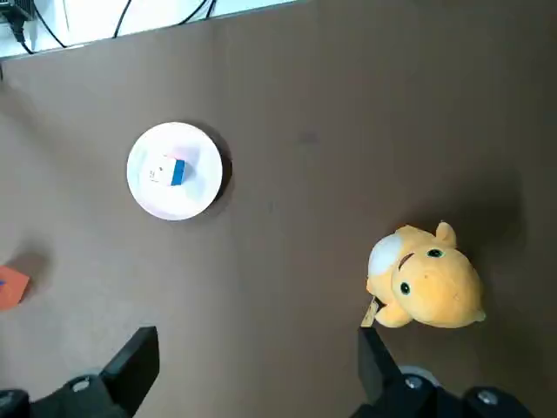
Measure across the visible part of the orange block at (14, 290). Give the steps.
Physical size ≈ 6.8 cm
Edge pixels: (14, 270), (14, 306)
Size in pixels = 306 - 270 = 36 px
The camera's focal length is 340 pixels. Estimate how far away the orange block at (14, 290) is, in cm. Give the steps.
Depth = focal length * physical size / size in pixels = 340 * 6.8 / 36 = 64.2 cm
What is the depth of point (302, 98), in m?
0.636
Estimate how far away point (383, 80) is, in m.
0.629
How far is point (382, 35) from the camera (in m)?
0.626
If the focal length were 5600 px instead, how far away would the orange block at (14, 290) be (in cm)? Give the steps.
Depth = focal length * physical size / size in pixels = 5600 * 6.8 / 36 = 1057.8 cm
